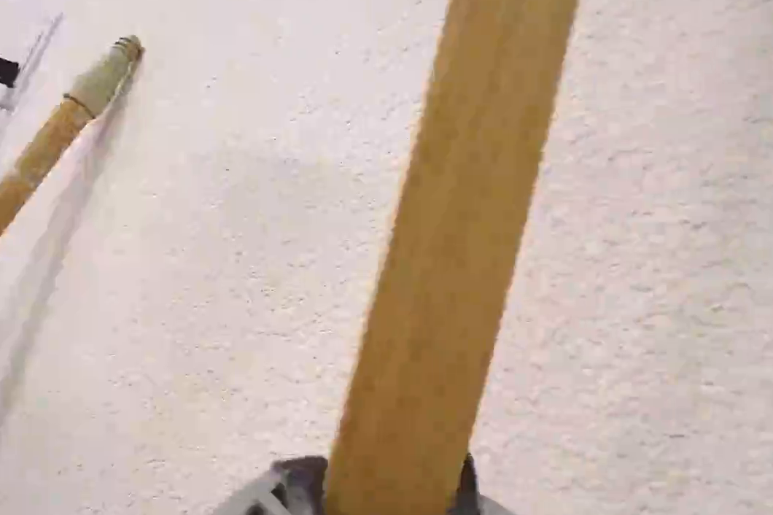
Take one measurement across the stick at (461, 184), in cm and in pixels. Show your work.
Actual span ~ 1.9 cm
Edge pixels: (407, 170), (529, 202)
Span in pixels = sqrt((529 - 407)**2 + (202 - 170)**2) = 126 px
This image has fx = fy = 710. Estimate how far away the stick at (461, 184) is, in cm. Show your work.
Distance = focal length * actual span / span in pixels = 710 * 1.9 / 126 = 10.7 cm
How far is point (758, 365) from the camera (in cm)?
19.1
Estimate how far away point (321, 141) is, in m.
0.353
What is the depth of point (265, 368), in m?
0.322
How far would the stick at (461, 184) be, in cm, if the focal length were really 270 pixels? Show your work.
Distance = focal length * actual span / span in pixels = 270 * 1.9 / 126 = 4.1 cm
